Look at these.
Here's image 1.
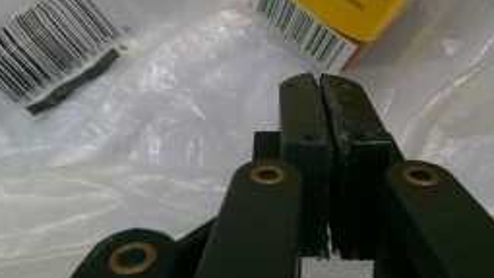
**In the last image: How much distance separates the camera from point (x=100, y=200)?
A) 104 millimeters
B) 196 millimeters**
A

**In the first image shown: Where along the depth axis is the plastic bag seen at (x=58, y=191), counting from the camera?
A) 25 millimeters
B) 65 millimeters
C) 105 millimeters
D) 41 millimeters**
C

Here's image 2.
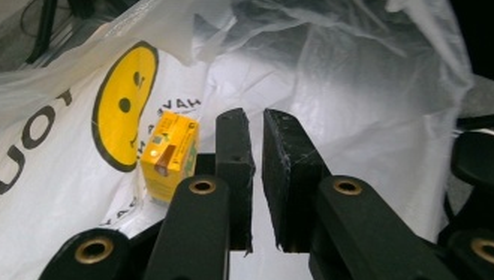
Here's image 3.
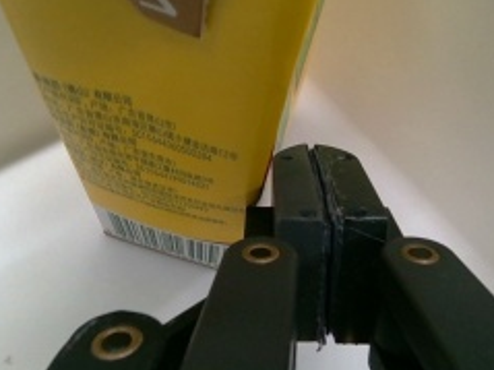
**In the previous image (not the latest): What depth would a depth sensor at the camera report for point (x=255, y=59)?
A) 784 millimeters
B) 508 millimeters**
B

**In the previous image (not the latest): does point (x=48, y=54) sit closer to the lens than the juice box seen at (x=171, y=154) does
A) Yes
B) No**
B

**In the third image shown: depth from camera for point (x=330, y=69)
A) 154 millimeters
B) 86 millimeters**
A

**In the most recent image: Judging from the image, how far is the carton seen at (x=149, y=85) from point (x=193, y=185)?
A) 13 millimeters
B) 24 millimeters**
B

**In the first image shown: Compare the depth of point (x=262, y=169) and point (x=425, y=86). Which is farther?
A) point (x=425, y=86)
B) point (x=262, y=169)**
A

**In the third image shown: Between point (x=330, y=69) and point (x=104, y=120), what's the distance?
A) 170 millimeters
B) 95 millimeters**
B

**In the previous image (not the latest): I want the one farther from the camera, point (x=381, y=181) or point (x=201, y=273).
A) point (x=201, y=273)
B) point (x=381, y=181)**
B

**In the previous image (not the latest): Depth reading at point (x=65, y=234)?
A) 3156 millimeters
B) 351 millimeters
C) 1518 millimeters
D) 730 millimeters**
B

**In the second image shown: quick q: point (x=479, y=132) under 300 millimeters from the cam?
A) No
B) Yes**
A

